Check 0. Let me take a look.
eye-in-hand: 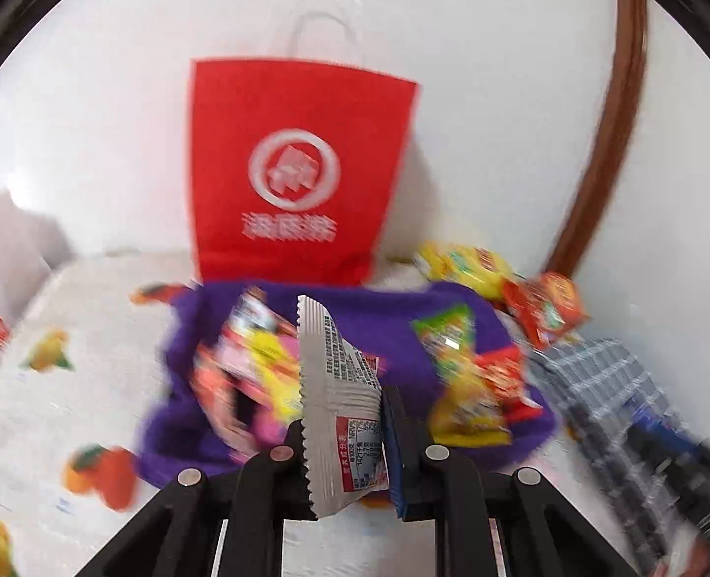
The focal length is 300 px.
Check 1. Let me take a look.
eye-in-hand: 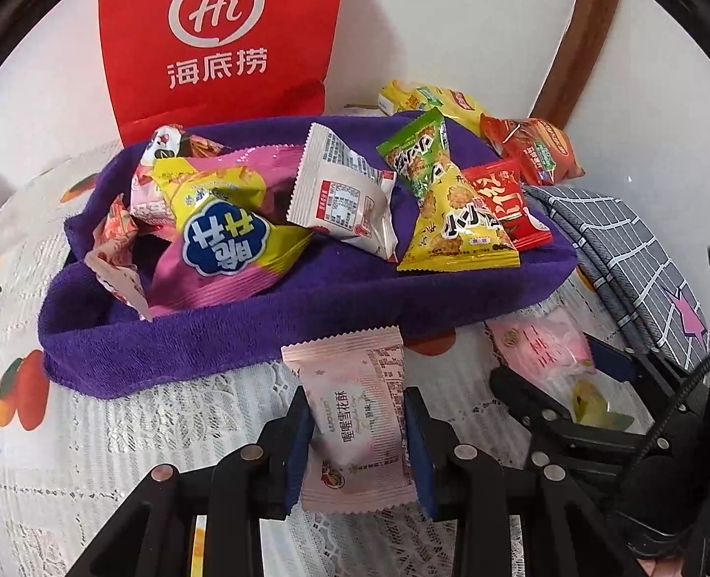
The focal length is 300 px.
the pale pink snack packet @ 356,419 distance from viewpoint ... 102 millimetres
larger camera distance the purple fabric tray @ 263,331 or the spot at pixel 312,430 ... The purple fabric tray @ 263,331
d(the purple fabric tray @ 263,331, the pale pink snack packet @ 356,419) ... 52 millimetres
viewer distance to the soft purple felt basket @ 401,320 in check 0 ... 347 millimetres
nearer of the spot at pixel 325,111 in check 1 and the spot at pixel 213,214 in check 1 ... The spot at pixel 213,214 in check 1
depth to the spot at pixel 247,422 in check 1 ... 120 millimetres
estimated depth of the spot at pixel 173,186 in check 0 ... 363 millimetres
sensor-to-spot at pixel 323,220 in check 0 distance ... 328 millimetres
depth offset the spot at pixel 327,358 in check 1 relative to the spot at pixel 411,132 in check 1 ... -102 millimetres
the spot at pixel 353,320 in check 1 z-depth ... 132 millimetres
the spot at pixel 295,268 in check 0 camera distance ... 357 millimetres
